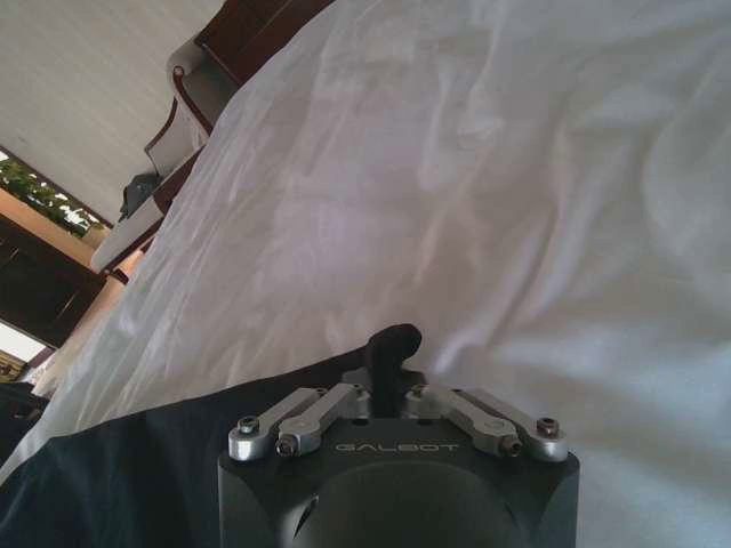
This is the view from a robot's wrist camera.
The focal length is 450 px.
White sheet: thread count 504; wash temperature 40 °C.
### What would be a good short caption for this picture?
Robot gripper grasping at dark cloth

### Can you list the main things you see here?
Gripper, dark fabric, white sheet, upholstered wooden seat, greenery

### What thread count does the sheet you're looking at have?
504

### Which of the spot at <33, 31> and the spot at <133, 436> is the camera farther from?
the spot at <33, 31>

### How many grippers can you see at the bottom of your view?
One

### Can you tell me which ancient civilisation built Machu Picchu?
The Inca

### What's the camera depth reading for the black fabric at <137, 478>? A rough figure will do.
about 31cm

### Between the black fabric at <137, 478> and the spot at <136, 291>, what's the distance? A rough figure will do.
about 41cm

